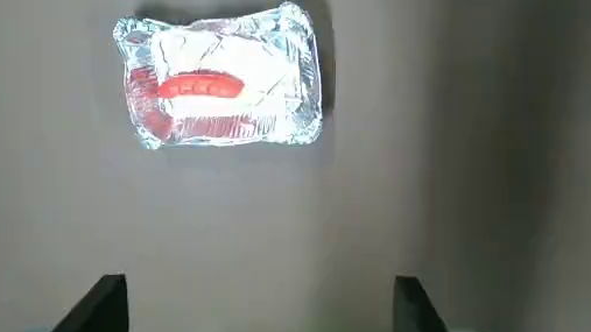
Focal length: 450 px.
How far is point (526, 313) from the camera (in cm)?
63.8
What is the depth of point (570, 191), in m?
0.570
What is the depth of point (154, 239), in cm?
64.3
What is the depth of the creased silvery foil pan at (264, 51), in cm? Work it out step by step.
Physical size ≈ 22.1 cm
Edge pixels: (125, 89), (318, 71)
Apparent size = √((318 − 125)² + (89 − 71)²) = 194 px
Distance = focal length × physical size / apparent size = 450 × 22.1 / 194 = 51.3 cm
